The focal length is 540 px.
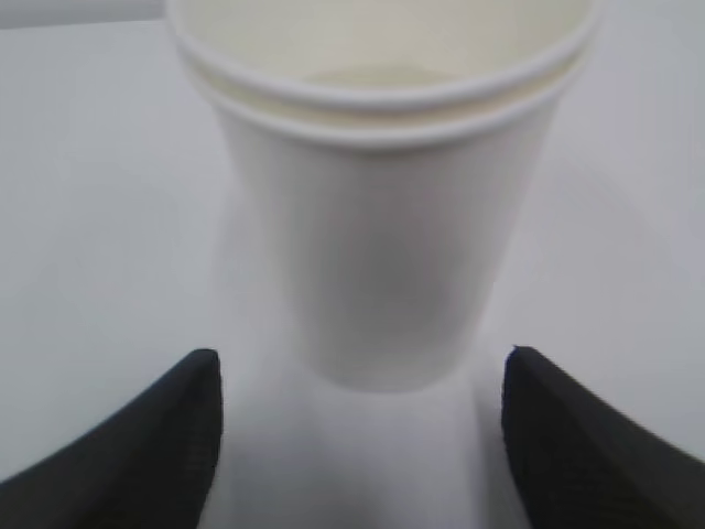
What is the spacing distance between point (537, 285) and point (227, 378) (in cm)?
9.9

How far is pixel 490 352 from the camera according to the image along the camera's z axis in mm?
152

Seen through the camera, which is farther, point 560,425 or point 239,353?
point 239,353

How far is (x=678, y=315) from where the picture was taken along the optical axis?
0.166m

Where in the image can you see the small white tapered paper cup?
(384, 220)

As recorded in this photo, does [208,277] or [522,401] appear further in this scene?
[208,277]

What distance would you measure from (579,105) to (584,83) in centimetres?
2.5

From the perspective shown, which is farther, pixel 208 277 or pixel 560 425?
pixel 208 277

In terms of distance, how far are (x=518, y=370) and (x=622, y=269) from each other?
0.093 m

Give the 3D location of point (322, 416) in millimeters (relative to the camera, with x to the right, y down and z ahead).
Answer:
(-8, 41, 135)

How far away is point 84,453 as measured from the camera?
7.9cm

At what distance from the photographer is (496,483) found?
12.5 centimetres

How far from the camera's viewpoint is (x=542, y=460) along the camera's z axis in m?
0.097

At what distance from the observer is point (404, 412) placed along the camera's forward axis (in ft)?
0.449

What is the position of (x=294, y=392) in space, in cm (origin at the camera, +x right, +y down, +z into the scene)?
(-1.6, 3.7, 14.0)

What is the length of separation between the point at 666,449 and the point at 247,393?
95 mm

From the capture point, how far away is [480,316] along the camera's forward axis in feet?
0.530

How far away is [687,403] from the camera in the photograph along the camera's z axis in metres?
0.143
